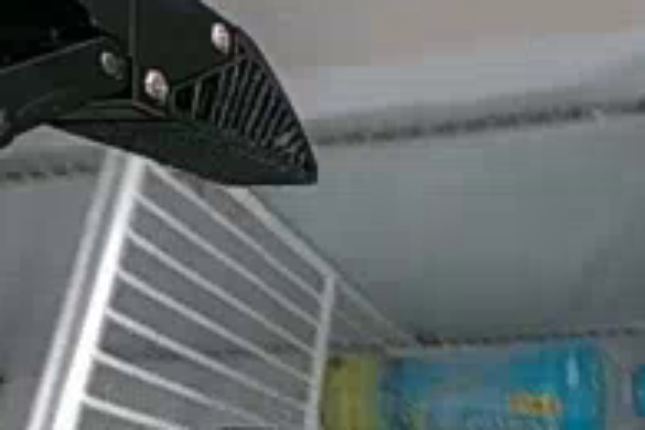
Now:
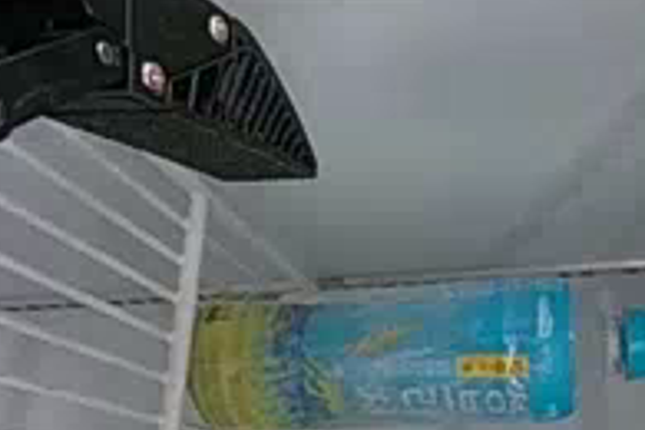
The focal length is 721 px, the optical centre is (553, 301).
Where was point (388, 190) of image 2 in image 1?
[465, 272]
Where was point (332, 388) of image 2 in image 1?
[419, 419]
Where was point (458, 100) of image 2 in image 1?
[509, 214]
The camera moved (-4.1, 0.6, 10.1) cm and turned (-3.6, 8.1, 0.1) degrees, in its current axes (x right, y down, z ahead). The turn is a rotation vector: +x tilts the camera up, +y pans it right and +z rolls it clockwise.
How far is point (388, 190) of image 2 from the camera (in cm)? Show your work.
In image 1: (465, 272)
Lens distortion: small
With the camera's turn undone = (465, 272) rotated by (3.6, -8.1, -0.1) degrees = (358, 225)
Disparity in y = 225 − 190 = 35 px
Pixels from centre = 225 − 301 = -76 px
Depth = (focal length × move down − pixels from centre × move ahead) / disparity = (721 × 0.6 − (-76) × 10.1) / 35 = (432.6 − (-767.6)) / 35 = 1200.2 / 35 = 34.3 cm
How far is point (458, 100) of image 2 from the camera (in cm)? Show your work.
In image 1: (509, 214)
Lens distortion: small
With the camera's turn undone = (509, 214) rotated by (3.6, -8.1, -0.1) degrees = (404, 166)
Disparity in y = 166 − 100 = 66 px
Pixels from centre = 166 − 301 = -135 px
Depth = (focal length × move down − pixels from centre × move ahead) / disparity = (721 × 0.6 − (-135) × 10.1) / 66 = (432.6 − (-1363.5)) / 66 = 1796.1 / 66 = 27.2 cm
